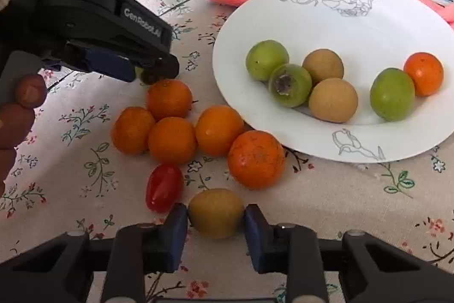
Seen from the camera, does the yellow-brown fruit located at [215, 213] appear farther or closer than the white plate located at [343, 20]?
Closer.
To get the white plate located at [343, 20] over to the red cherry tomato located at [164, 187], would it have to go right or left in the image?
Left.
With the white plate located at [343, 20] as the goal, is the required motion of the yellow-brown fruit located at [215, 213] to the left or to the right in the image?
Right.
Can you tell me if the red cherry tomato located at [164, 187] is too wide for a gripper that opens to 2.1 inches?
No.
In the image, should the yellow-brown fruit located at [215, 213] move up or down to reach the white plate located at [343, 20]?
Up.
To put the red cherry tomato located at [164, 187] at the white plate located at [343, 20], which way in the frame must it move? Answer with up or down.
Up.
